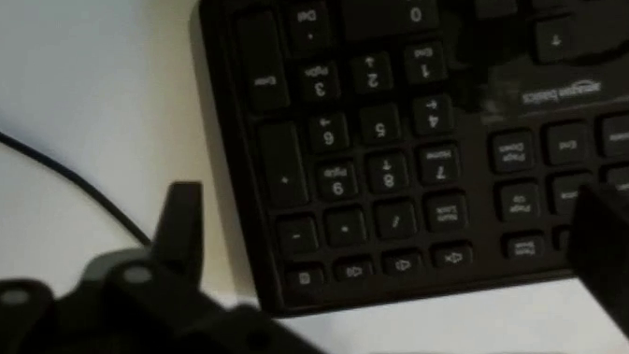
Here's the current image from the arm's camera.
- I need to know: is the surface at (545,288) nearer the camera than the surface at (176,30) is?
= nope
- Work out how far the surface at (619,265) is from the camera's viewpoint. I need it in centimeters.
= 14.6
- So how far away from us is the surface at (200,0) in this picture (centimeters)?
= 24.4
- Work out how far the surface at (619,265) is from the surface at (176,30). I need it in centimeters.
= 17.6
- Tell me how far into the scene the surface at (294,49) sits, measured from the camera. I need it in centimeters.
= 24.5
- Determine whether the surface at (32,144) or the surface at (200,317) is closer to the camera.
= surface at (200,317)
